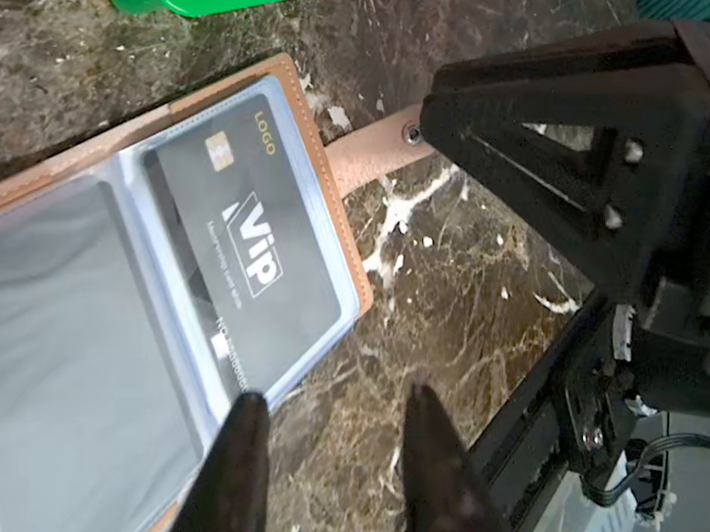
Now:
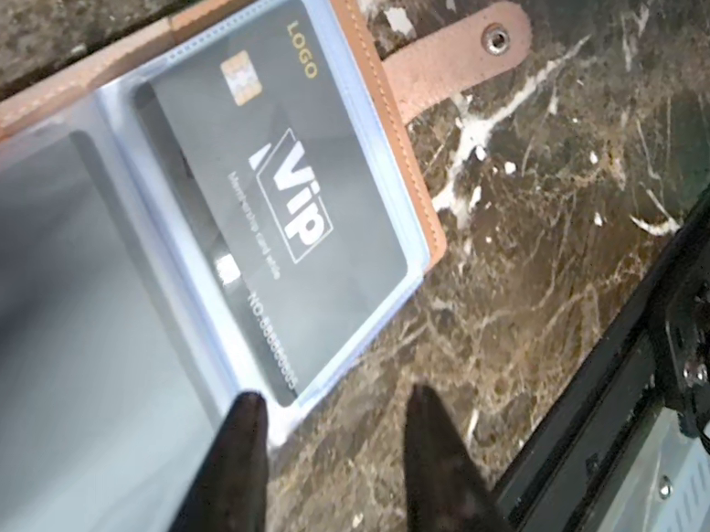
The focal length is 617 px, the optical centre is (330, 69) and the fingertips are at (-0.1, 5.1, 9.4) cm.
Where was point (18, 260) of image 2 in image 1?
[57, 273]
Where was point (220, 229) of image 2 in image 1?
[198, 265]
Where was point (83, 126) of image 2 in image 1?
[107, 178]
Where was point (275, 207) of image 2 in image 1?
[240, 251]
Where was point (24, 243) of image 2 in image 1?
[61, 261]
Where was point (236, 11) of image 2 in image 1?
[217, 102]
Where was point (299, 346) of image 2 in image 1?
[253, 367]
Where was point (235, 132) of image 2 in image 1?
[213, 191]
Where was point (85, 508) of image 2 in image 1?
[90, 473]
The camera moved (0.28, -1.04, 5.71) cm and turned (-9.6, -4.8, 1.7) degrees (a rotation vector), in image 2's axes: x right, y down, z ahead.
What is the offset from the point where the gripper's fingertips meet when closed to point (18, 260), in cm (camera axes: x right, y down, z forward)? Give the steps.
Same point in image 1: (57, 273)
Lens distortion: small
Corrected for the turn = (57, 273) rotated by (9.6, 4.8, -1.7) degrees = (130, 165)
Shift in x = 130 − 18 = 112 px
Pixels from centre = 130 − 330 = -200 px
Depth = (focal length × move right − pixels from centre × move ahead) / shift = (617 × 0.28 − (-200) × 5.71) / 112 = (172.76 − (-1142)) / 112 = 1314.76 / 112 = 11.7 cm
Right of the camera ≈ -5.9 cm
Down from the camera ≈ 3.4 cm
From the fingertips = (right, down, depth) − fingertips = (-5.9, 3.4, 11.7) − (-0.1, 5.1, 9.4) = (-5.8, -1.7, 2.3) cm
If I closed now, would that point be between the fingertips? no
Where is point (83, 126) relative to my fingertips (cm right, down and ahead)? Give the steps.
Same point in image 1: (107, 178)
Lens distortion: small
Corrected for the turn = (107, 178) rotated by (9.6, 4.8, -1.7) degrees = (169, 78)
Shift in x = 169 − 83 = 86 px
Pixels from centre = 169 − 330 = -161 px
Depth = (focal length × move right − pixels from centre × move ahead) / shift = (617 × 0.28 − (-161) × 5.71) / 86 = (172.76 − (-919.31)) / 86 = 1092.07 / 86 = 12.7 cm
Right of the camera = (x − centre x) × depth / focal length = (83 − 330) × 12.7 / 617 = -5.1 cm
Down from the camera = (y − centre y) × depth / focal length = (126 − 69) × 12.7 / 617 = 1.2 cm
From the fingertips = (right, down, depth) − fingertips = (-5.1, 1.2, 12.7) − (-0.1, 5.1, 9.4) = (-5.0, -3.9, 3.3) cm
If I closed now, would that point be between the fingertips? no
